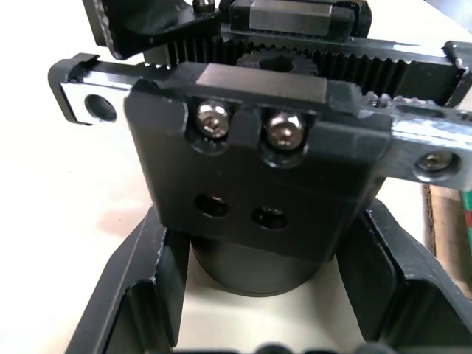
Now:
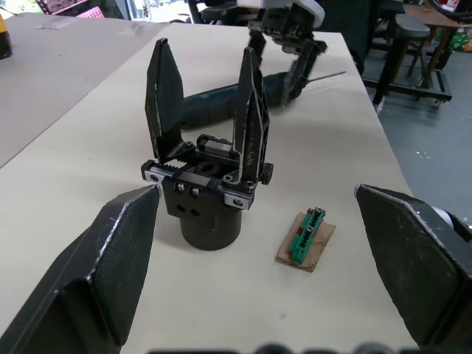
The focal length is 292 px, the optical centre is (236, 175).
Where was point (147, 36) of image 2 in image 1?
out of view
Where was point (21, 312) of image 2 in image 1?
on the gripper
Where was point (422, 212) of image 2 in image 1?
on the gripper
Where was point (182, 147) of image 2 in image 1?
[182, 13]
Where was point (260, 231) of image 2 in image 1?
hidden
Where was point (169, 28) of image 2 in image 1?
out of view
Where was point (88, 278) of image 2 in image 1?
on the gripper
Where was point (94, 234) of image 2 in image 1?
on the gripper
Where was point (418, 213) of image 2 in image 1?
on the gripper
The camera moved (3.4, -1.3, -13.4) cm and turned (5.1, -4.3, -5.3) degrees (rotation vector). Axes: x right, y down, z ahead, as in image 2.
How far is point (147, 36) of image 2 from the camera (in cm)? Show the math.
Match in image 1: out of view, so can't triangulate
Depth ≈ 60.1 cm
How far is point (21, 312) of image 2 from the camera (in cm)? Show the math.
Match in image 1: it moves with the camera, so can't triangulate
Depth ≈ 5.4 cm
